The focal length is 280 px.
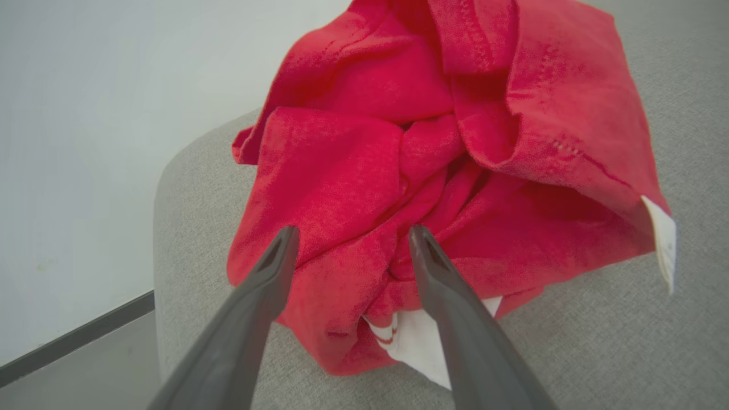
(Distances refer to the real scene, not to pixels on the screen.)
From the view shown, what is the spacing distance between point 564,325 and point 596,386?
2.6 centimetres

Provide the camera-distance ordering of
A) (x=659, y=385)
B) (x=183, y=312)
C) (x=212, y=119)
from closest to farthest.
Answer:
(x=659, y=385) < (x=183, y=312) < (x=212, y=119)

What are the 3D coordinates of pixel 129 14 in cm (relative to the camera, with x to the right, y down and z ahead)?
(-26.9, -23.8, 29.2)

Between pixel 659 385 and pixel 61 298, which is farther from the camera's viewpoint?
pixel 61 298

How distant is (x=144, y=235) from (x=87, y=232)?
3.07 inches

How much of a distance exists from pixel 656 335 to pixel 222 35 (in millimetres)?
485

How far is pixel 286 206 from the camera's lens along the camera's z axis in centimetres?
12.5

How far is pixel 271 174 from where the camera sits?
12.0cm

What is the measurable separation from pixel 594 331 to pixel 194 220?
26.9cm

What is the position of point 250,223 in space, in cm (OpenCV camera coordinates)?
(-5.3, -0.1, 12.5)

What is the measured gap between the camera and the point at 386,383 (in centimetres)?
12.6

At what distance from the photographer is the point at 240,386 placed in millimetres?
64

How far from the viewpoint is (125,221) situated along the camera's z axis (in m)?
0.44

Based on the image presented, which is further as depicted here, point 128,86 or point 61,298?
point 61,298

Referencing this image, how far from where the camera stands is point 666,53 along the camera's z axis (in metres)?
0.23

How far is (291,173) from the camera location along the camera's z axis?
0.396ft

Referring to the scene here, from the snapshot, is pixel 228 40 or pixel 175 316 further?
pixel 228 40

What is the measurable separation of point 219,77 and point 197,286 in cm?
32.1

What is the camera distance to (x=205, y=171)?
0.832 feet

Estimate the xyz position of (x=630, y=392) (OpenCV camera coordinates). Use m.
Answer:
(0.107, 0.068, 0.106)

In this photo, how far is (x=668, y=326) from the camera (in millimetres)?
116

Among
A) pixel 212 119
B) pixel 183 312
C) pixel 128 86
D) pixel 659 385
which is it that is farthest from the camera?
pixel 212 119
